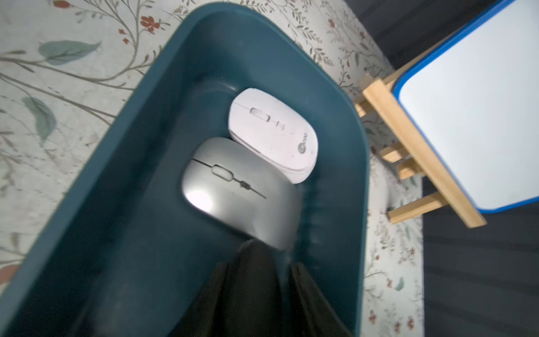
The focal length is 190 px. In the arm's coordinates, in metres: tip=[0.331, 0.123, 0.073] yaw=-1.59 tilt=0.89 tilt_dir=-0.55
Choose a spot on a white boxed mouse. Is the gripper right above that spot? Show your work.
White boxed mouse: pixel (268, 128)
Going straight down, the gripper lands at: (220, 255)
Gap right in the picture ≈ 0.022 m
Gap up in the picture ≈ 0.092 m
Picture right, in the arm's axes = (cos(yaw), sin(yaw)) = (cos(-1.59), sin(-1.59)) = (-0.019, -1.000)
Picture up, in the arm's axes = (-sin(yaw), cos(yaw)) = (1.000, -0.019)
Move = gap right × picture right + gap up × picture up = 0.022 × (-0.019, -1.000) + 0.092 × (1.000, -0.019) = (0.092, -0.024) m
Goal = tip + move = (0.331, 0.123) + (0.092, -0.024) = (0.423, 0.099) m
Length of the move = √(0.092² + (-0.024)²) = 0.095 m
Lined up (within 0.02 m)? 0.095 ≥ 0.02, so no
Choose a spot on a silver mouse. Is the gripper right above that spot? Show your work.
Silver mouse: pixel (233, 185)
Going straight down, the gripper lands at: (220, 255)
Gap right in the picture ≈ -0.004 m
Gap up in the picture ≈ 0.046 m
Picture right, in the arm's axes = (cos(yaw), sin(yaw)) = (cos(-1.59), sin(-1.59)) = (-0.019, -1.000)
Picture up, in the arm's axes = (-sin(yaw), cos(yaw)) = (1.000, -0.019)
Move = gap right × picture right + gap up × picture up = -0.004 × (-0.019, -1.000) + 0.046 × (1.000, -0.019) = (0.046, 0.003) m
Goal = tip + move = (0.331, 0.123) + (0.046, 0.003) = (0.377, 0.126) m
Length of the move = √(0.046² + 0.003²) = 0.046 m
Lined up (within 0.02 m)? 0.046 ≥ 0.02, so no
